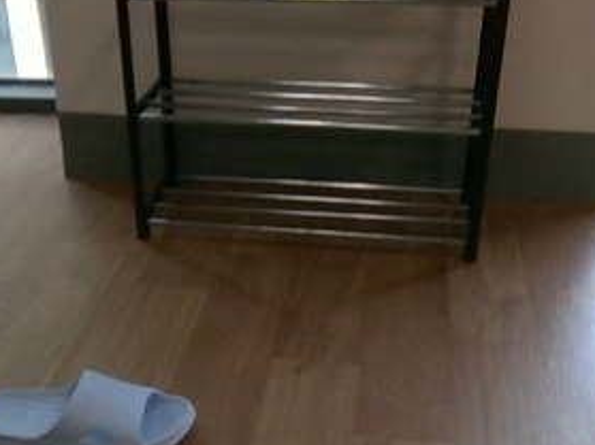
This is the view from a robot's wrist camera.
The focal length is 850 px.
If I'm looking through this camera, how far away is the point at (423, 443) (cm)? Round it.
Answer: 88 cm.
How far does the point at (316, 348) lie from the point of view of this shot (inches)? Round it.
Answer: 41 in.
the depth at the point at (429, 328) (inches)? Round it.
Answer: 43 in.
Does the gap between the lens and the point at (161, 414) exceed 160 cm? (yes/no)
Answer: No.
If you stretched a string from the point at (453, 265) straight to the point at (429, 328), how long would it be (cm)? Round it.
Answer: 19 cm.
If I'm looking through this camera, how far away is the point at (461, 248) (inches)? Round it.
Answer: 51 in.
